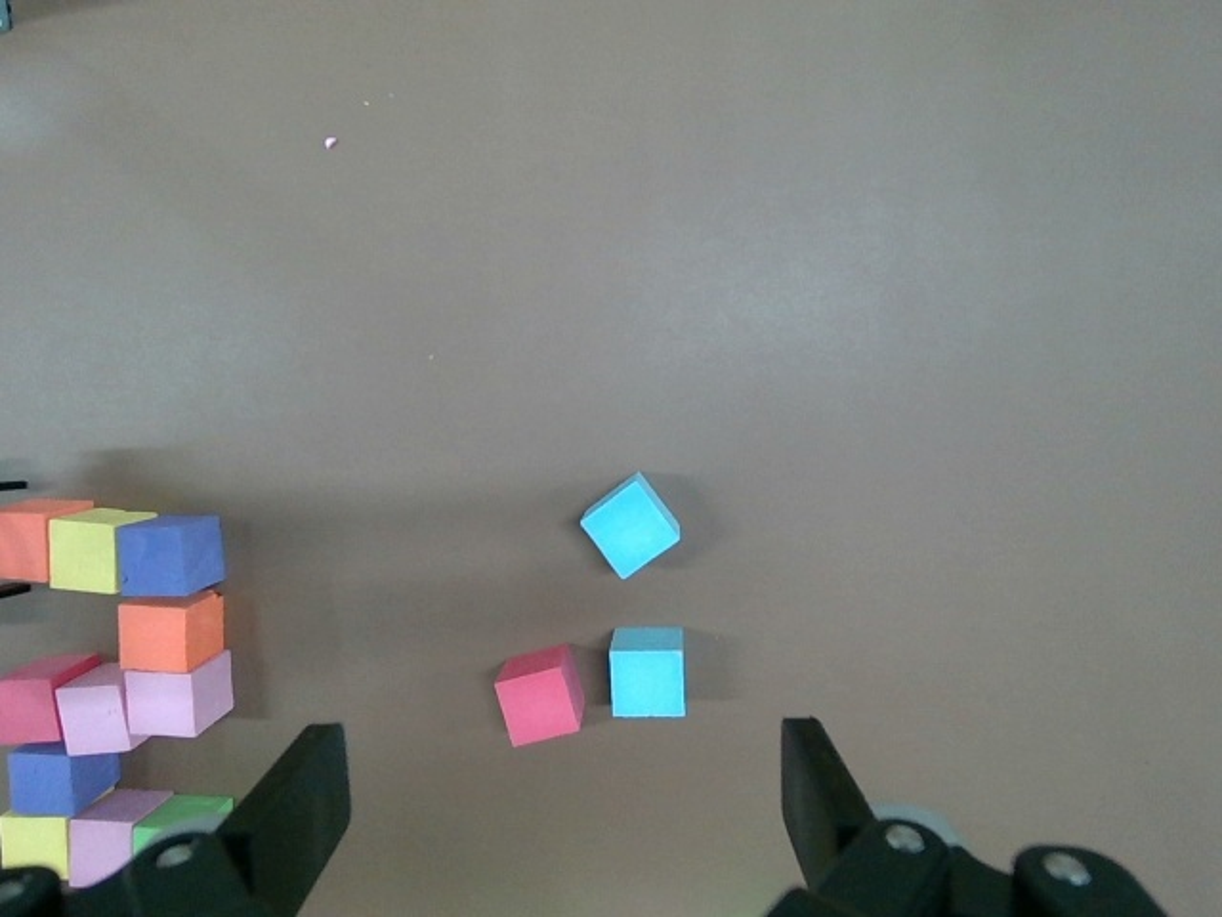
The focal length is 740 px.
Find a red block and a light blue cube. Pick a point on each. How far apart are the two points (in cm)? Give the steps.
Red block: pixel (31, 726), depth ≈ 66.3 cm
Light blue cube: pixel (631, 524), depth ≈ 60.3 cm
Offset in the image plane ≈ 57.3 cm
Depth offset = 66.3 - 60.3 = 6.0 cm
Distance = √(offset in the image plane² + depth offset²) = √(57.3² + 6.0²) = 57.6 cm
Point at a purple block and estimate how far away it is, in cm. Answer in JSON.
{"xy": [100, 831], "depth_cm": 66.9}
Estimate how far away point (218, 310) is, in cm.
66.5
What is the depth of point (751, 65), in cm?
61.0
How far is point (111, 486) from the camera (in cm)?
69.2
